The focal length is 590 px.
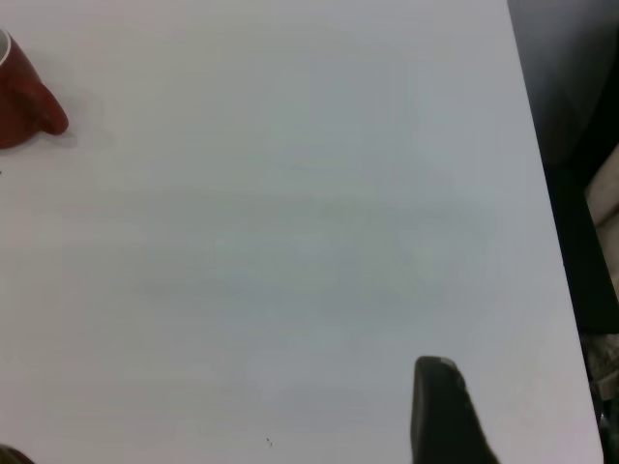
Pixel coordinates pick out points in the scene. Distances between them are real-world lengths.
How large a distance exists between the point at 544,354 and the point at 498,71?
315 millimetres

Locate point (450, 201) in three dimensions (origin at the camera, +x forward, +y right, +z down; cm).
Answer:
(55.6, 13.8, -3.4)

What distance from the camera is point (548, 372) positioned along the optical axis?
48.0 centimetres

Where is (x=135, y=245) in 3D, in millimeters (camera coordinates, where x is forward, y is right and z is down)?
(523, -149, 7)

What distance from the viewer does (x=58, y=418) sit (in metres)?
0.45

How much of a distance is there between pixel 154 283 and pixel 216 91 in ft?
0.73

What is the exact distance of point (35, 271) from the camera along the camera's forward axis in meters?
0.51

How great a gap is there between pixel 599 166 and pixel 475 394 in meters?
0.88

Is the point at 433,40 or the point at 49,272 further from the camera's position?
the point at 433,40

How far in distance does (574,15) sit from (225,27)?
67.4 centimetres

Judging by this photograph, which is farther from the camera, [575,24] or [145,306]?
[575,24]

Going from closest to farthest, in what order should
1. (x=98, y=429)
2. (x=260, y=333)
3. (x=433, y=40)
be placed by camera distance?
(x=98, y=429) < (x=260, y=333) < (x=433, y=40)

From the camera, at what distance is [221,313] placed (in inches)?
19.46

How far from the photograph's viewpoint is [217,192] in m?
0.55

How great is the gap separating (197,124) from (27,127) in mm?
157

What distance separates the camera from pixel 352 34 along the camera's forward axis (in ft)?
2.16

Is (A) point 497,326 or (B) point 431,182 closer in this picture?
(A) point 497,326

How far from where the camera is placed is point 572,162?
4.245ft

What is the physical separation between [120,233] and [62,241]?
5.0cm

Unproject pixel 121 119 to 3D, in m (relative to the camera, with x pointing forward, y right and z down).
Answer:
(0.590, -0.182, -0.117)

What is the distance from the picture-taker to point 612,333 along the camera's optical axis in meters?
0.91

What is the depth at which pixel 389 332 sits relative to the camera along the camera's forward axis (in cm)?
49.2

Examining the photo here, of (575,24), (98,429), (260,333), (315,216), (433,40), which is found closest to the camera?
(98,429)
